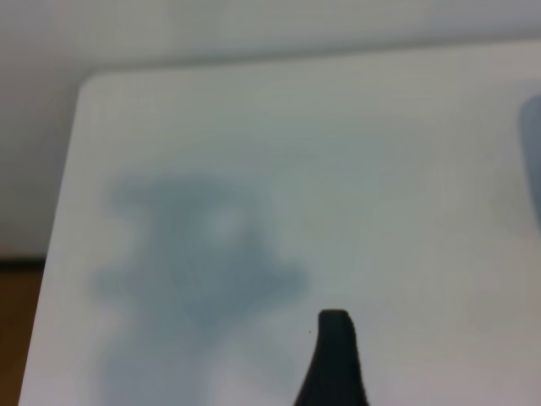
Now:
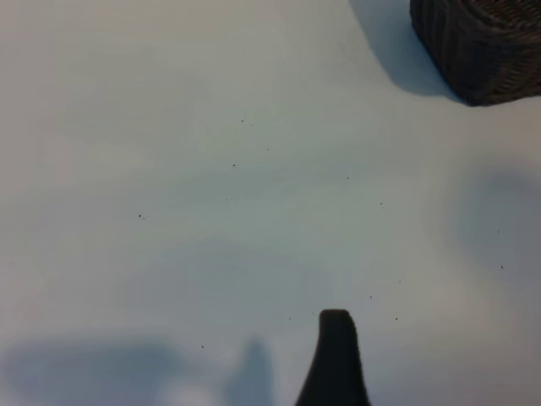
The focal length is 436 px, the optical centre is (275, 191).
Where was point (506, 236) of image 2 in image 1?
out of view
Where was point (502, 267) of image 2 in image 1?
out of view
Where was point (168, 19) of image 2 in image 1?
[322, 118]
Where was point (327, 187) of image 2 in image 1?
[446, 334]
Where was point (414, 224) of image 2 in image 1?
[523, 391]
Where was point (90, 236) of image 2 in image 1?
[244, 338]
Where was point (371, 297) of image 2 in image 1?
out of view
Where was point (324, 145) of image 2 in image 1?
[450, 287]
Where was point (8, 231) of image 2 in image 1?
[186, 321]
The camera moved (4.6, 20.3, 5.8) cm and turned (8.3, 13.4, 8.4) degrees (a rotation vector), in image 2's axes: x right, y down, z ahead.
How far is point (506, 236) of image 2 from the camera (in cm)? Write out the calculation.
Same point in image 1: out of view, so can't triangulate
Estimated depth: about 39.6 cm
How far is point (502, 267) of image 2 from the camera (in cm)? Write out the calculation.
Same point in image 1: out of view, so can't triangulate
Estimated depth: about 37.8 cm
